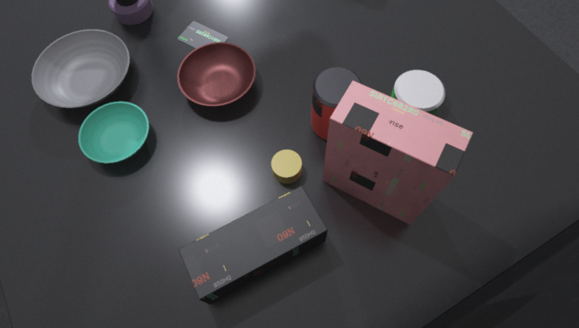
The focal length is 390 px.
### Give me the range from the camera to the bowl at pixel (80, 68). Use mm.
743 mm from the camera.

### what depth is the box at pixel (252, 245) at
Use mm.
529 mm from the camera.

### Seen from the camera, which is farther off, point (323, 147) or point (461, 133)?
Farther: point (323, 147)

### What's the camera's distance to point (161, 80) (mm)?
Roughly 732 mm.

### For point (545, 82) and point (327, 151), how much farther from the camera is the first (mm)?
By about 166 mm.

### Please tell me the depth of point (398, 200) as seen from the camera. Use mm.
Looks like 554 mm.

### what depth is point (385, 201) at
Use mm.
581 mm.

